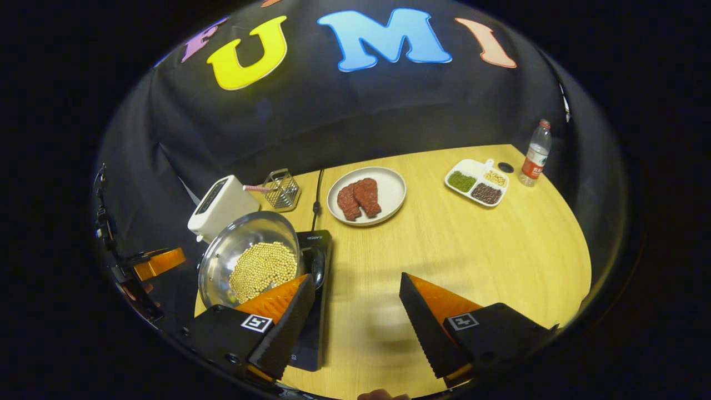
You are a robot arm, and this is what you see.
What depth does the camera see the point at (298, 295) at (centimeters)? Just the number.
10.3
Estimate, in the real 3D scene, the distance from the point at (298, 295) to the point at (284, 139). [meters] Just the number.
0.597
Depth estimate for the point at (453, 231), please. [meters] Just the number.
0.332
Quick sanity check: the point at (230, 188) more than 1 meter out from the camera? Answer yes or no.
no
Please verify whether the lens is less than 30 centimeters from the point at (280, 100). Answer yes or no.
no
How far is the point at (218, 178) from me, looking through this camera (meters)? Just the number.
0.620
